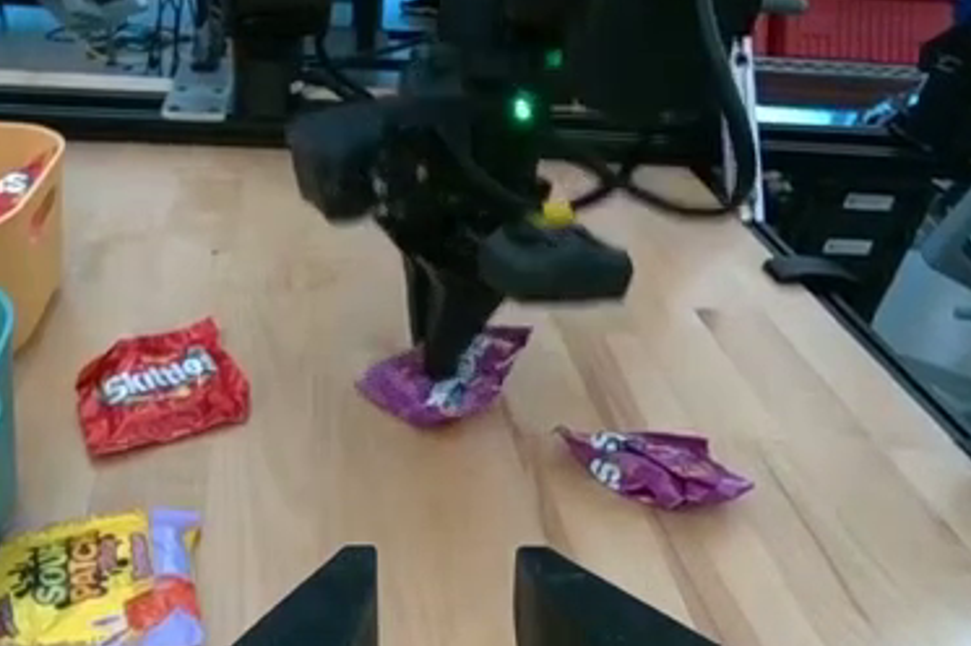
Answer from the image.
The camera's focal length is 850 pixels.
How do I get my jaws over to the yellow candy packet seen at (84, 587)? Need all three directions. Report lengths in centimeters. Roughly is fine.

Left by 12 cm, down by 10 cm, forward by 16 cm.

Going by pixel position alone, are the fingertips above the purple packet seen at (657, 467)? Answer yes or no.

No.

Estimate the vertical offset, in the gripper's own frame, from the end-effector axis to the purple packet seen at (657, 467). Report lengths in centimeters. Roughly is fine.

Down by 8 cm.

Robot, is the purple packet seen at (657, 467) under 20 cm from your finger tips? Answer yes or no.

No.

